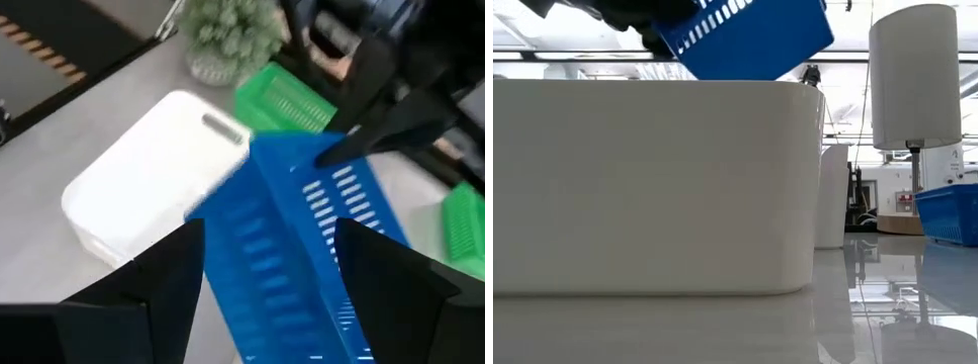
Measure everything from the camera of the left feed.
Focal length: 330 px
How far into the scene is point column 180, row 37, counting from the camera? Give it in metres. I'd estimate 0.563 m.
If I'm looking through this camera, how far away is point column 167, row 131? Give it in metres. That's 0.418 m.
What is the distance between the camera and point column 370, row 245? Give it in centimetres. The depth is 8.4 cm.
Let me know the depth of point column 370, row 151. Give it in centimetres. Looks like 20.0 cm.
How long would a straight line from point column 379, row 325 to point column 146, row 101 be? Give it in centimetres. Around 44.2 cm.
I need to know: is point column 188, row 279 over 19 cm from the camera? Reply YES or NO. NO
